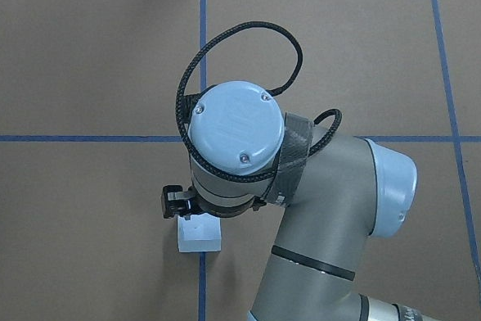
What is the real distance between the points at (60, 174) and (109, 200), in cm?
8.8
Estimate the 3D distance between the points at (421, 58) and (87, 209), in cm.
60.2
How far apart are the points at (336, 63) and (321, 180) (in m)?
0.536
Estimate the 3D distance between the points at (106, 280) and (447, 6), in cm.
73.8
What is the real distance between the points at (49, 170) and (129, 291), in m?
0.228
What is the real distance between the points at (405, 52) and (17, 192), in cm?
66.9
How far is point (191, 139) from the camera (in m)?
0.461
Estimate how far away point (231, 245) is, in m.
0.839
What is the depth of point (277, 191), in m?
0.478
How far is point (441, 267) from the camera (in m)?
0.829
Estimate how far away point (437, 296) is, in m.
0.818
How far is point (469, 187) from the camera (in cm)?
87.2
